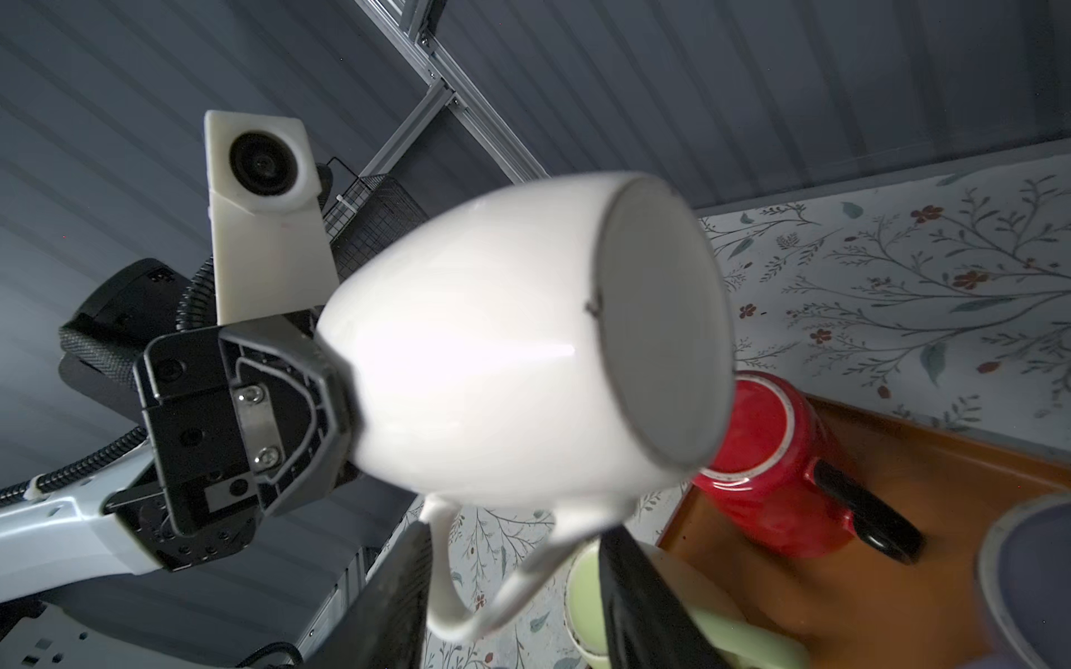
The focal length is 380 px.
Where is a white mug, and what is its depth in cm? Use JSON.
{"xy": [530, 338], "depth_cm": 5.8}
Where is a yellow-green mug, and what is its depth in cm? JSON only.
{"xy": [745, 644], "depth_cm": 18.6}
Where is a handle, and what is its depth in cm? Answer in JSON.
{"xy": [883, 528], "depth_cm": 18.7}
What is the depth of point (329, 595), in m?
0.686
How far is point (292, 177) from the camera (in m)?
0.151
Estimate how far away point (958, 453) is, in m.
0.216
